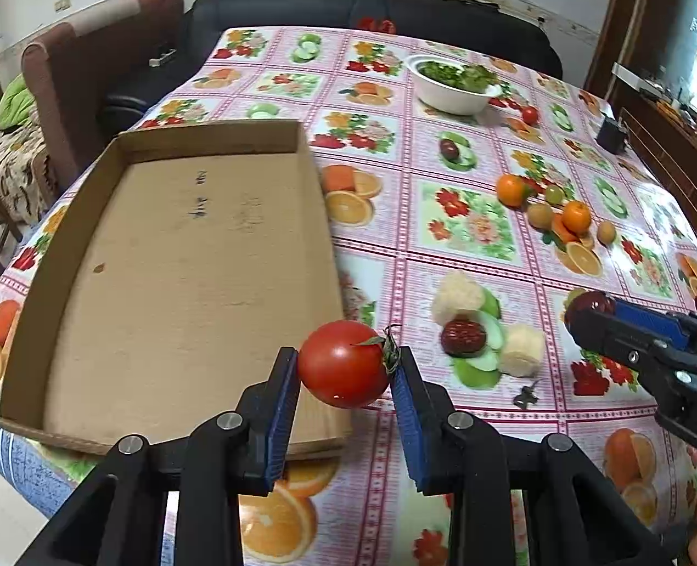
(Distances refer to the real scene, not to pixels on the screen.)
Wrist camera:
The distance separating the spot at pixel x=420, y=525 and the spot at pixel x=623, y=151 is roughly 28.9 inches.
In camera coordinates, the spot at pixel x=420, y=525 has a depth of 5.5 inches.
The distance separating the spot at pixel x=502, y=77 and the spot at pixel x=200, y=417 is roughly 27.4 inches.
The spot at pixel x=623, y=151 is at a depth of 18.9 inches.
